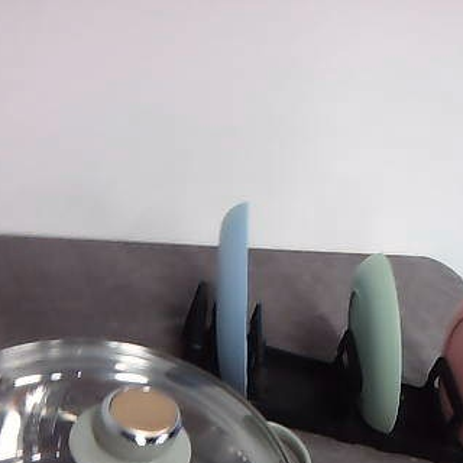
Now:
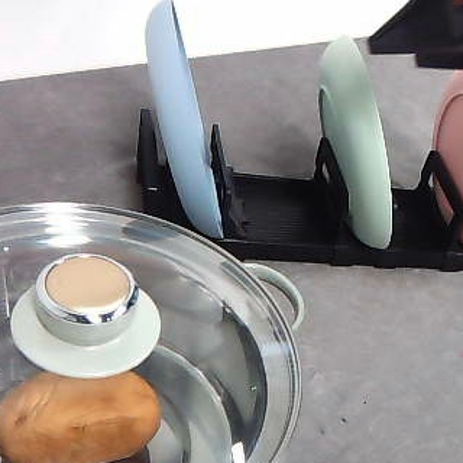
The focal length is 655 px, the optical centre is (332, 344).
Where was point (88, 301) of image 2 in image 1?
[140, 425]
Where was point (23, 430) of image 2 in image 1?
out of view
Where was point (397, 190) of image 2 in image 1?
[405, 385]
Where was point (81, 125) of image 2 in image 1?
[143, 285]
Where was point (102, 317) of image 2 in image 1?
[147, 440]
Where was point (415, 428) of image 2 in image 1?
out of view
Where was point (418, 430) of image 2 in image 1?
out of view
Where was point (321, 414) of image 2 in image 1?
out of view
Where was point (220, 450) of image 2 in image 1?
out of view
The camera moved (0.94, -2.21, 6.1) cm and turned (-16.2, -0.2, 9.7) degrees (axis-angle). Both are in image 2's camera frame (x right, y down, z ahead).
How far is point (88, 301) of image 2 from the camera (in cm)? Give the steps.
Same point in image 1: (140, 425)
Lens distortion: small
Without the rotation = (140, 425) rotated by (16.2, 0.2, -9.7) degrees = (143, 271)
Parallax in x = 143 − 88 = 55 px
Pixels from centre = 143 − 332 = -189 px
Depth = (focal length × move right − pixels from centre × move ahead) ÷ parallax = (655 × 0.94 − (-189) × 6.1) ÷ 55 = (615.7 − (-1152.9)) ÷ 55 = 1768.6 ÷ 55 = 32.2 cm
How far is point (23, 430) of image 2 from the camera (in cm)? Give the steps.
Same point in image 1: out of view, so can't triangulate
Depth ≈ 37.5 cm
